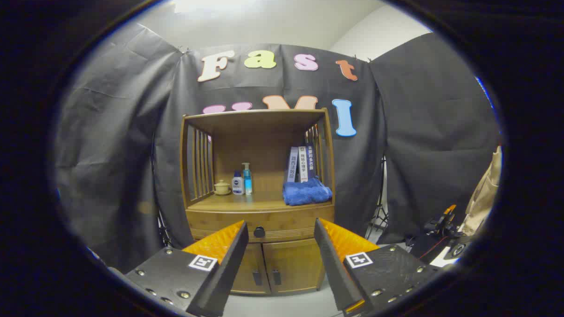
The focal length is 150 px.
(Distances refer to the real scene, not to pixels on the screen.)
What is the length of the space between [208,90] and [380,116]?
51.22 inches

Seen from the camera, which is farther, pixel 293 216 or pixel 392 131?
pixel 392 131

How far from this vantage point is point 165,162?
710mm

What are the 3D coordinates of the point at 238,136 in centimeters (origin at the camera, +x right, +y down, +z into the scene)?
(-24.9, -14.3, 84.2)

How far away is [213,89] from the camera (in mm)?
818

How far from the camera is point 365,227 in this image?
0.995 metres

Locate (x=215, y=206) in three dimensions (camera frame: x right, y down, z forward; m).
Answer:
(-0.249, 0.202, 0.504)

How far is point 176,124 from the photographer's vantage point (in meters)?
0.747

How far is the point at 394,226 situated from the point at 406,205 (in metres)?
0.241

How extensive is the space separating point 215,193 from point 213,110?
55.7 centimetres

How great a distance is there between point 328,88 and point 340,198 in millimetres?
880

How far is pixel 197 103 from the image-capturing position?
798mm

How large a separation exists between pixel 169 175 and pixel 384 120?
5.288 feet

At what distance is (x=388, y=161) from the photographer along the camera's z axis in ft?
3.363

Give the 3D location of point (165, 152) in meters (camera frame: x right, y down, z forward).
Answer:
(-0.693, -0.051, 0.714)

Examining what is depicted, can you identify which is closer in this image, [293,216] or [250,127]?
[293,216]

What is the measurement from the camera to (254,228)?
45.8 centimetres

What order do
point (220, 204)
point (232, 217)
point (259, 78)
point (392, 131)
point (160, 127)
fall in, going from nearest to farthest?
point (232, 217), point (220, 204), point (160, 127), point (259, 78), point (392, 131)

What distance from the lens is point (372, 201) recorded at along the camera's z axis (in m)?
0.995

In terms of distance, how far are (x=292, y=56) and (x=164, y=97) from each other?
0.973 meters

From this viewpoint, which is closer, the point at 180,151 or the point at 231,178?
the point at 180,151

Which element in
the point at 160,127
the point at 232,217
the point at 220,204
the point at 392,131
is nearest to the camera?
the point at 232,217

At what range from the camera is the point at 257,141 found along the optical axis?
85.9 cm
